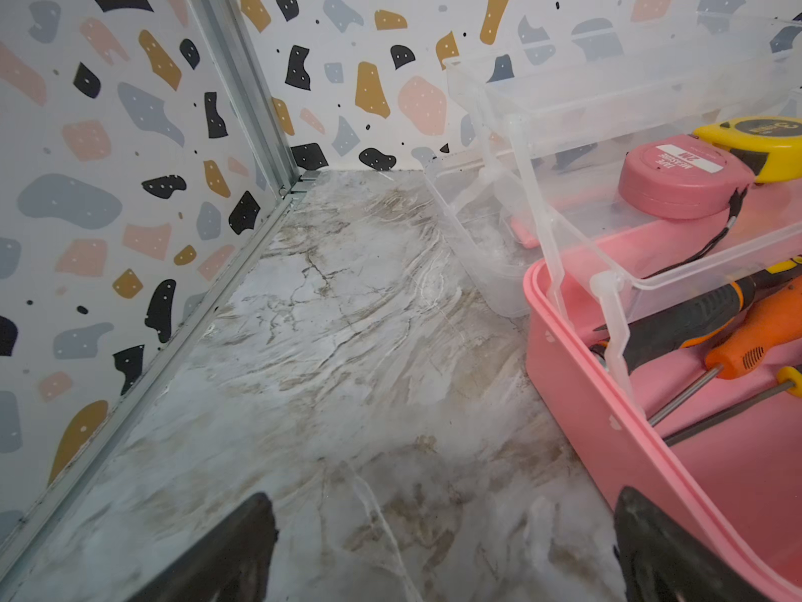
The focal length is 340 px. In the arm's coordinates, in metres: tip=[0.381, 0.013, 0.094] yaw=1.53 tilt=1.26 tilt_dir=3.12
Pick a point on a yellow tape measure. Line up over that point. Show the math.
Yellow tape measure: at (780, 145)
Spot straight below the gripper: (454, 575)
Gap right in the picture ≈ 0.183 m
Gap up in the picture ≈ 0.160 m
Picture right, in the arm's axes = (cos(yaw), sin(yaw)) = (cos(1.53), sin(1.53)) = (0.041, 0.999)
Picture up, in the arm's axes = (-sin(yaw), cos(yaw)) = (-0.999, 0.041)
Move = gap right × picture right + gap up × picture up = 0.183 × (0.041, 0.999) + 0.160 × (-0.999, 0.041) = (-0.152, 0.189) m
New position = tip + move = (0.381, 0.013) + (-0.152, 0.189) = (0.229, 0.202) m
Distance to move = √((-0.152)² + 0.189²) = 0.243 m
Lined up before moving (within 0.02 m)? 0.243 ≥ 0.02, so no
